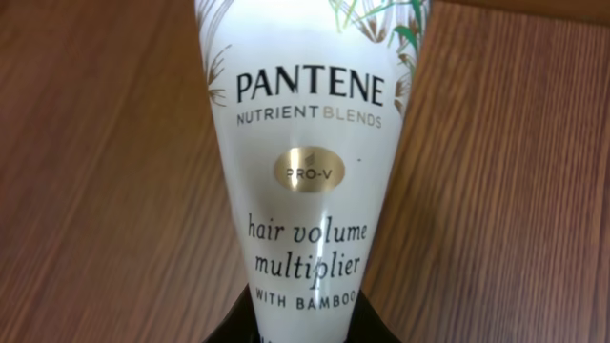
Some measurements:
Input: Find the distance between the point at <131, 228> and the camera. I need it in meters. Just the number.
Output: 0.238
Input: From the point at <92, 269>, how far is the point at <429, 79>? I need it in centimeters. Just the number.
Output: 29.8
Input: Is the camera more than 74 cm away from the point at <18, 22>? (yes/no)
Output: No
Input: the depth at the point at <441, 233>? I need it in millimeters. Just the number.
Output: 213
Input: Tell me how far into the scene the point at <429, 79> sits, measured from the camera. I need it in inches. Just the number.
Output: 9.5
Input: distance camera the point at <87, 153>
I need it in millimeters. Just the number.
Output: 258
